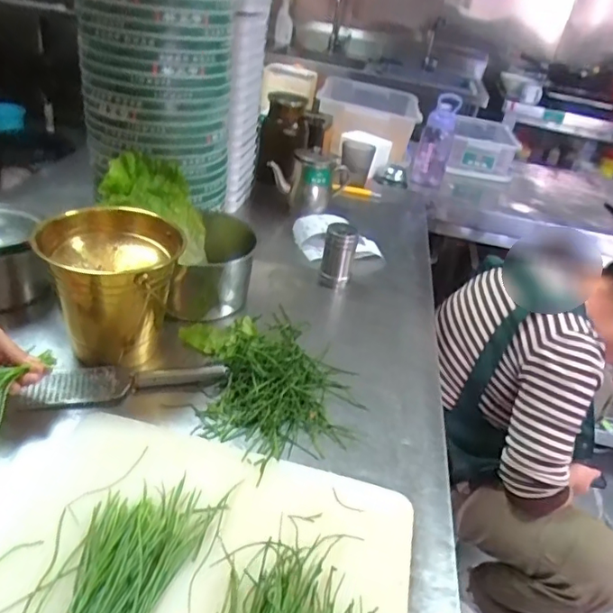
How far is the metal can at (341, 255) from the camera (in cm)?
83.4
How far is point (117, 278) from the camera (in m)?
0.579
